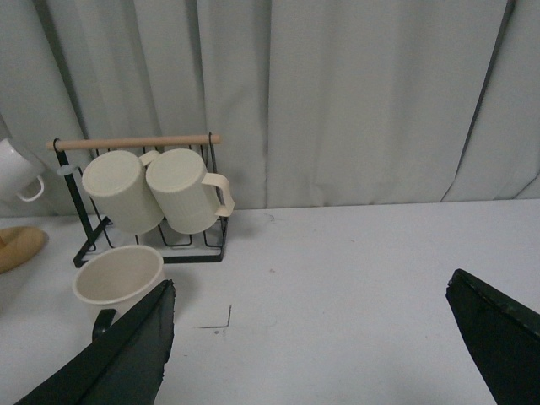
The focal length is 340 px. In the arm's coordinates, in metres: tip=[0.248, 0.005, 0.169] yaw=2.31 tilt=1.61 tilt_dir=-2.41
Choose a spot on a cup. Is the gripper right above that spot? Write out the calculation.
Cup: at (182, 186)
Where the gripper would land: below the picture
Error right in the picture ≈ -0.118 m
Error up in the picture ≈ 0.294 m
Picture right, in the arm's axes = (cos(yaw), sin(yaw)) = (cos(2.31), sin(2.31)) = (-0.674, 0.739)
Picture up, in the arm's axes = (-sin(yaw), cos(yaw)) = (-0.739, -0.674)
Move = error right × picture right + error up × picture up = -0.118 × (-0.674, 0.739) + 0.294 × (-0.739, -0.674) = (-0.138, -0.285) m
Target = tip + move = (0.248, 0.005) + (-0.138, -0.285) = (0.110, -0.280) m
Distance to move = √((-0.138)² + (-0.285)²) = 0.317 m
Lined up (within 0.02 m)? 0.317 ≥ 0.02, so no
